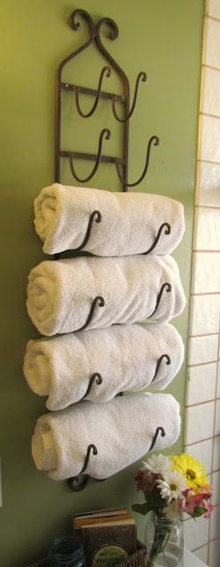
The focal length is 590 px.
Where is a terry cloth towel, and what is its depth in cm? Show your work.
Position in the image: (102, 362)
Edges: (26, 375), (183, 350)
Apparent span = sqrt((183 - 26)^2 + (375 - 350)^2) = 159 px
Actual span ≈ 31.0 cm
Depth = focal length * actual span / apparent span = 590 * 31.0 / 159 = 115.0 cm
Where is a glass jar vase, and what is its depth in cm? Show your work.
Position in the image: (163, 541)
Edges: (153, 512), (169, 566)
Apparent span = sqrt((169 - 153)^2 + (566 - 512)^2) = 56 px
Actual span ≈ 12.7 cm
Depth = focal length * actual span / apparent span = 590 * 12.7 / 56 = 133.8 cm
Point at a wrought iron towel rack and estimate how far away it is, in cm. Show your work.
Position in the image: (101, 158)
Edges: (87, 484), (101, 19)
Apparent span = sqrt((101 - 87)^2 + (484 - 19)^2) = 465 px
Actual span ≈ 96.7 cm
Depth = focal length * actual span / apparent span = 590 * 96.7 / 465 = 122.7 cm
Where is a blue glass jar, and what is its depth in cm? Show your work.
Position in the image: (66, 553)
Edges: (49, 554), (82, 551)
Apparent span = sqrt((82 - 49)^2 + (554 - 551)^2) = 33 px
Actual span ≈ 6.9 cm
Depth = focal length * actual span / apparent span = 590 * 6.9 / 33 = 123.4 cm
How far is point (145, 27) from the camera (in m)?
1.284
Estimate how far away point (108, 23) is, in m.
1.223
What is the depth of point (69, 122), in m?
1.206
